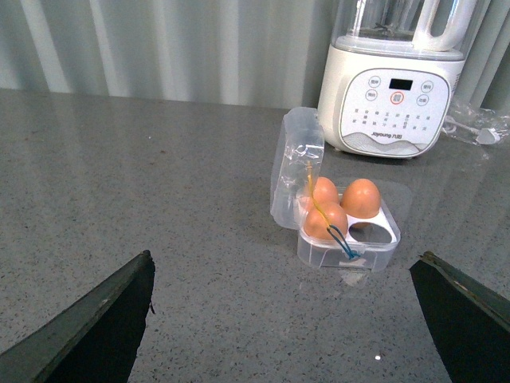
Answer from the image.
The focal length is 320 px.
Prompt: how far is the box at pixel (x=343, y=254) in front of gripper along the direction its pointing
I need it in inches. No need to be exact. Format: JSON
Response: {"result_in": 6}

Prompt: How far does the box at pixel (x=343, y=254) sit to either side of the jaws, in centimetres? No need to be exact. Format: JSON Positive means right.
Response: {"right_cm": 8}

